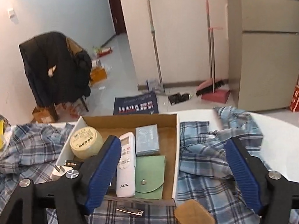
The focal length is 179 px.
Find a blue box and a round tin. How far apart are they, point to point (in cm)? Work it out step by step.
Blue box: pixel (147, 140), depth: about 34.2 cm
Round tin: pixel (85, 142), depth: about 31.9 cm
Difference in the image plane: about 12.4 cm
Depth difference = 34.2 - 31.9 = 2.3 cm
Distance = sqrt(difference in the image plane^2 + depth difference^2) = sqrt(12.4^2 + 2.3^2) = 12.6 cm
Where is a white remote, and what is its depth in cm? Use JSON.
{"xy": [126, 167], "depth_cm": 29.7}
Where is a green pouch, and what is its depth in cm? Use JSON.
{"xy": [150, 177], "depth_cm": 28.9}
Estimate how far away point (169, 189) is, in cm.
27.2
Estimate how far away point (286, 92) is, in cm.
128.6
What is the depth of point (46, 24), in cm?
188.0
